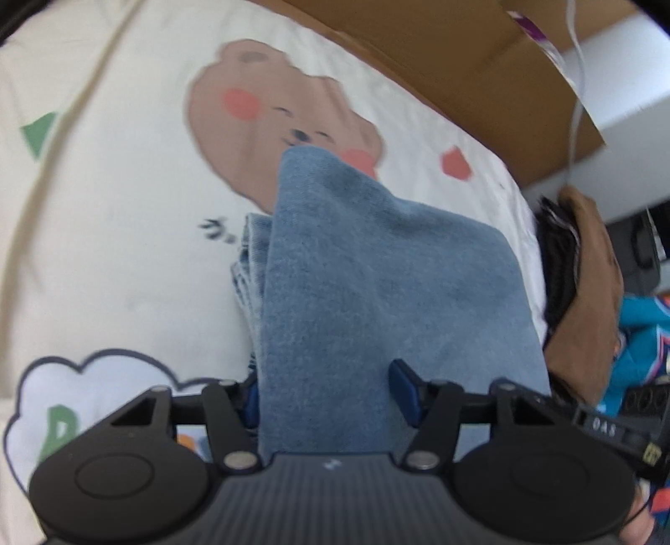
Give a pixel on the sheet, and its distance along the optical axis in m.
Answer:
(126, 210), 0.152 m

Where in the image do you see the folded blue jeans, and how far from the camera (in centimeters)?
(377,273), 15.0 centimeters

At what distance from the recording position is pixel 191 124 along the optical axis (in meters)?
0.183

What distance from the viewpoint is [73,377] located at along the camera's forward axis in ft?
0.385

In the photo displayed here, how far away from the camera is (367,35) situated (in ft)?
1.167

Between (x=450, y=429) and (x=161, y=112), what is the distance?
251 mm

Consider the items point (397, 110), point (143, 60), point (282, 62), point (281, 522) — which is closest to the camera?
point (281, 522)

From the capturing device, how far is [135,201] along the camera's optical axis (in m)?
0.156

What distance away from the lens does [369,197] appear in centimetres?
15.5

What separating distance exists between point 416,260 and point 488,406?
98mm

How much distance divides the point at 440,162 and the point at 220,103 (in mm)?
268

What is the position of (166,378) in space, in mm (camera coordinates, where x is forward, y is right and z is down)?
(147, -91, 46)

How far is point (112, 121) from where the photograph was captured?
0.150m

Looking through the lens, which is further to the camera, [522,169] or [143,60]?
[522,169]

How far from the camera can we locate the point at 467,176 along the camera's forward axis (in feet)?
1.214

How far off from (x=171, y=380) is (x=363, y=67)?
408 mm

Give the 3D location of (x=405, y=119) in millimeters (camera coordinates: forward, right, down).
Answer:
(332, 91, -218)

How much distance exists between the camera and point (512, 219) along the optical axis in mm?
396

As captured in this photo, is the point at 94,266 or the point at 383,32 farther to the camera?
the point at 383,32
